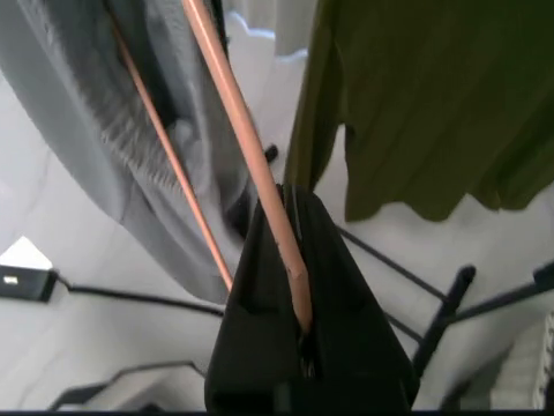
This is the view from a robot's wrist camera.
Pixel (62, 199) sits 121.5 cm from the camera.
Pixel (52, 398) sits 94.7 cm from the camera.
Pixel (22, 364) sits 98.0 cm from the camera.
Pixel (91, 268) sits 111.6 cm from the camera.
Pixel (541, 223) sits 120.6 cm from the camera.
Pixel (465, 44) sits 40.2 cm from the camera.
